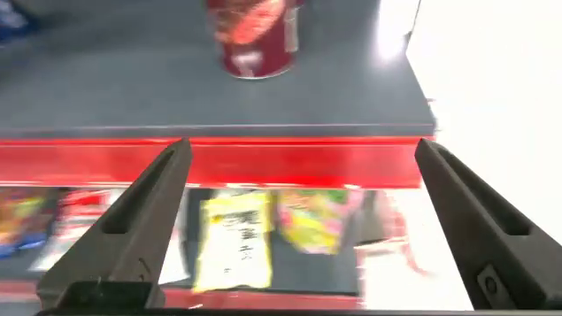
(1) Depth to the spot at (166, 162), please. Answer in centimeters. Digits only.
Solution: 10.3
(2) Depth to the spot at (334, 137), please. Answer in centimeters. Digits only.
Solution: 19.9
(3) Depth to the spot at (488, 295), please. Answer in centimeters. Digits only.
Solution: 7.6
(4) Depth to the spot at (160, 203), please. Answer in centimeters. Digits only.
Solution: 9.0
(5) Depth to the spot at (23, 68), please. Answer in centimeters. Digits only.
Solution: 27.4
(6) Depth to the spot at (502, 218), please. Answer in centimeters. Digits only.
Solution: 8.1
